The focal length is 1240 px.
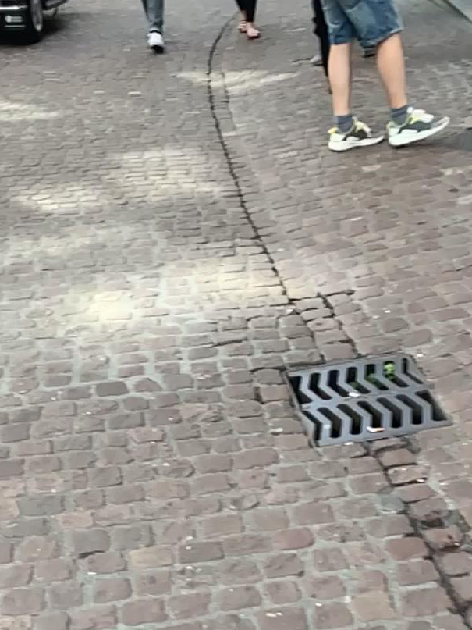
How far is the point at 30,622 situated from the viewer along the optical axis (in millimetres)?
2488

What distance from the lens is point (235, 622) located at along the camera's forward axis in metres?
2.45

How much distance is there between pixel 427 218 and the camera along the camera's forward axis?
4.78 meters

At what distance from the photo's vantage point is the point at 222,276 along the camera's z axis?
444 cm

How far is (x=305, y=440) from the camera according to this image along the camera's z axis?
3.22 metres

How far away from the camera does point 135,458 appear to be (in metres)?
3.16

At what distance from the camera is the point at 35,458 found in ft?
10.4

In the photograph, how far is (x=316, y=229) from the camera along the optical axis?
4821 mm

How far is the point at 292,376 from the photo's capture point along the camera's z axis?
11.8ft
